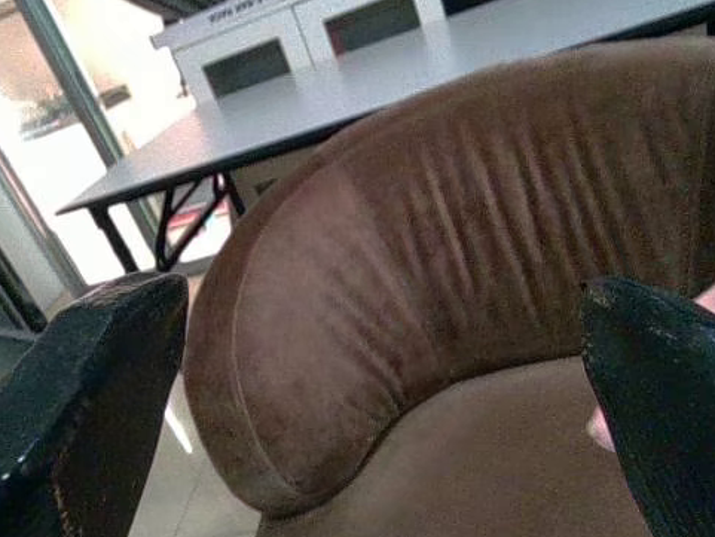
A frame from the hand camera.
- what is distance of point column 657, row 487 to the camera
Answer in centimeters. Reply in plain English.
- The range from the camera to point column 657, row 487 is 8.3 centimeters.
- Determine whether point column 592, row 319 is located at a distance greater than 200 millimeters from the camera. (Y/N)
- N
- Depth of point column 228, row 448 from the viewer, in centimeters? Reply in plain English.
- The z-distance from the camera to point column 228, row 448 is 67.1 centimeters.
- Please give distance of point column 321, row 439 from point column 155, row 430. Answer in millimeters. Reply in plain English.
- The vector from point column 321, row 439 to point column 155, row 430 has a length of 642 millimeters.
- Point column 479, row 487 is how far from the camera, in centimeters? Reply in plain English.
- The range from the camera to point column 479, row 487 is 64.2 centimeters.
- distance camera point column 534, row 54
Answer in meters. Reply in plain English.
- Measured from the camera, point column 534, row 54 is 0.856 meters away.
